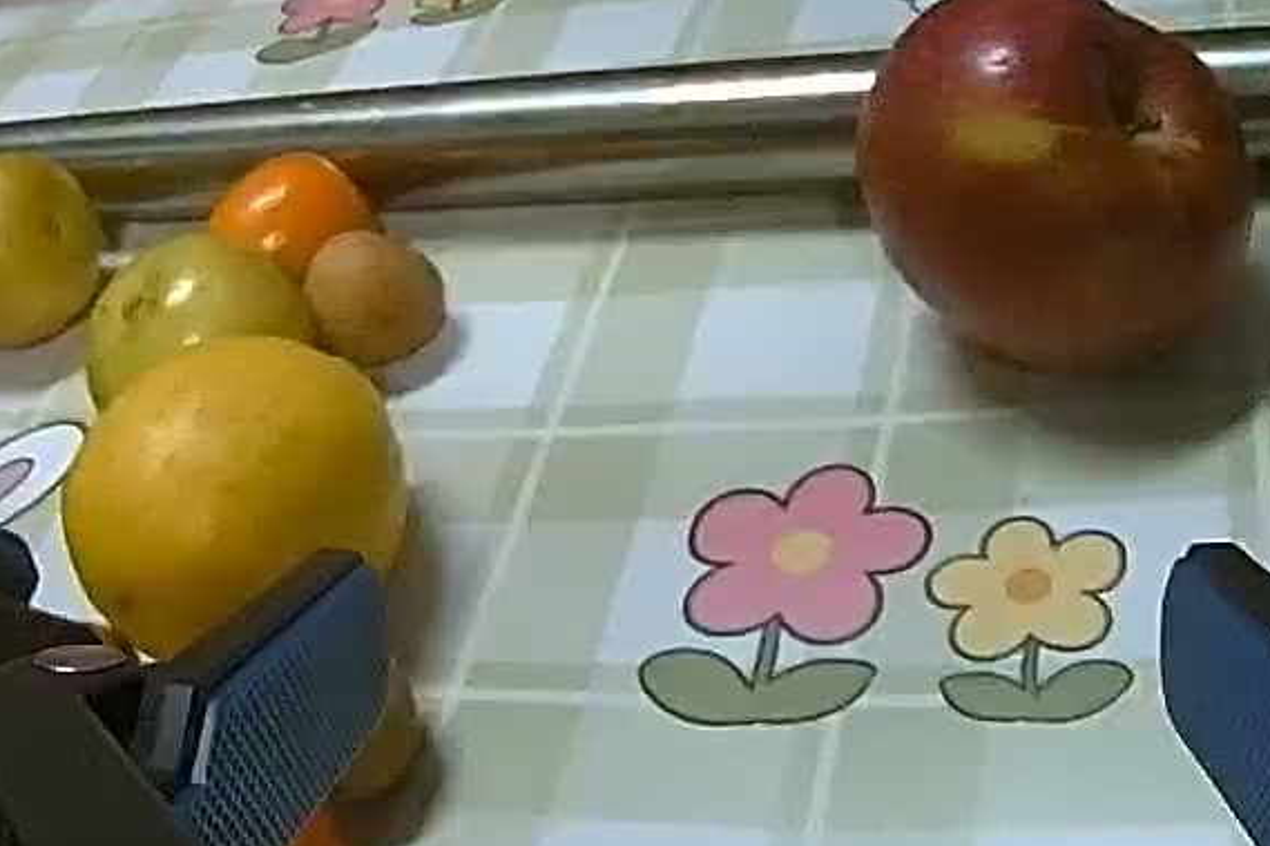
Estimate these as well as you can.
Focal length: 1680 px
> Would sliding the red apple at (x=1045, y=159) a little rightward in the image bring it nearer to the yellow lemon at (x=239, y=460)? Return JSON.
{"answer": "no"}
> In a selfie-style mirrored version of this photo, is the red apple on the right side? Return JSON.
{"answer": "no"}
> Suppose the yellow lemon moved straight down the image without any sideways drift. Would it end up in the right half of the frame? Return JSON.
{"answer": "no"}
